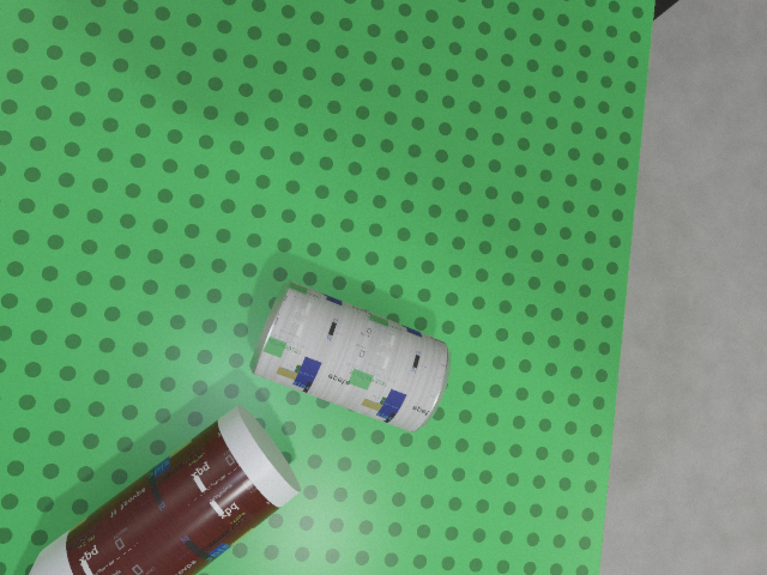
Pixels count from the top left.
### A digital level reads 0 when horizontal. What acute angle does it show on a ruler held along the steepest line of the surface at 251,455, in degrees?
14

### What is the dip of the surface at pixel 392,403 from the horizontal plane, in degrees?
32

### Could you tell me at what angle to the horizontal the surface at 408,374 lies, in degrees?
6

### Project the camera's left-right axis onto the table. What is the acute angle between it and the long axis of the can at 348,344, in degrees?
21

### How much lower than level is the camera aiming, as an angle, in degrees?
79

